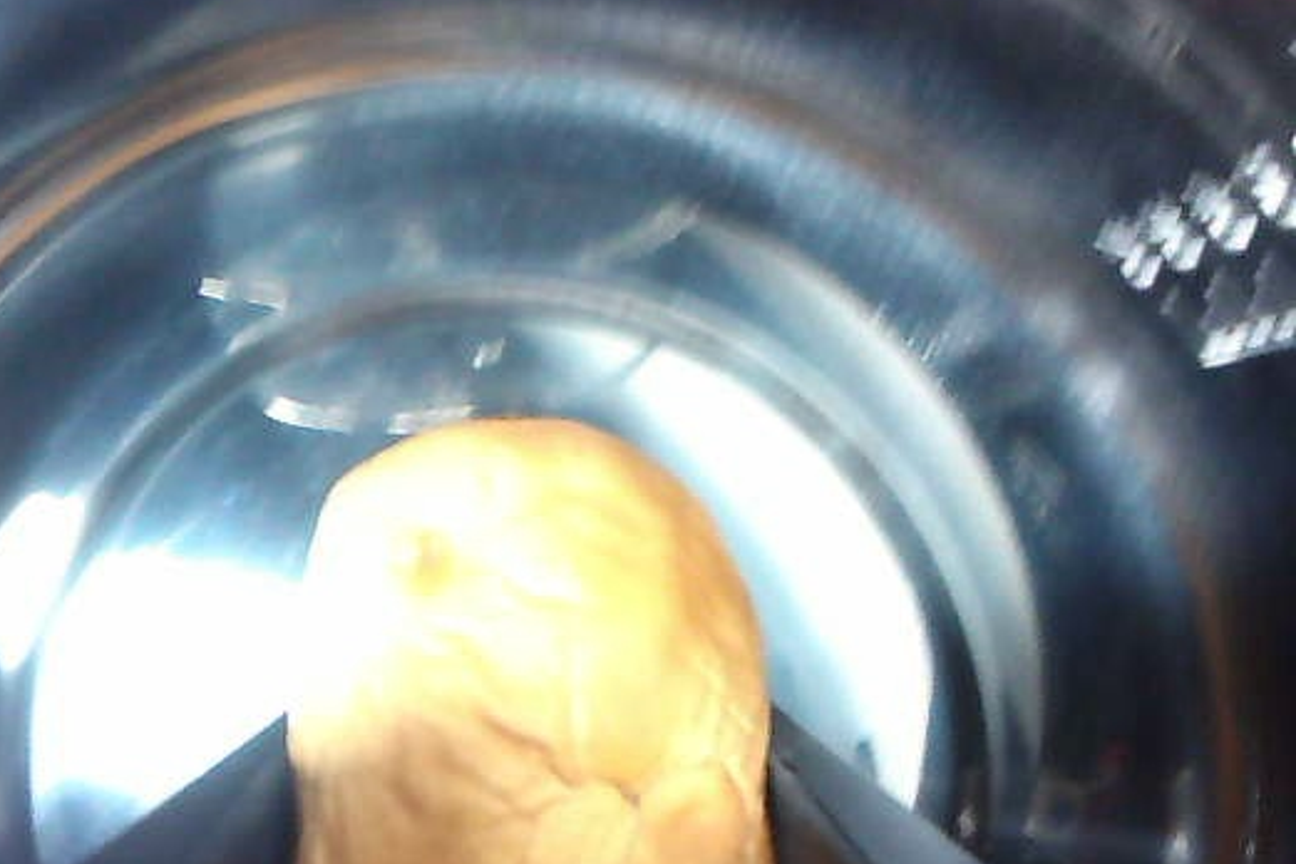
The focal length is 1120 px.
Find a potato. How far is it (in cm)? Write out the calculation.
Location: (527, 748)
Endpoints: (289, 744), (768, 744)
Span in the image = 768 - 289 = 479 px
Physical span ≈ 4.4 cm
Distance = focal length * physical span / span in the image = 1120 * 4.4 / 479 = 10.3 cm
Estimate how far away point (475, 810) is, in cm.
9.3
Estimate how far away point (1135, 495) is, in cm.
12.5
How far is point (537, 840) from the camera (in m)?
0.092
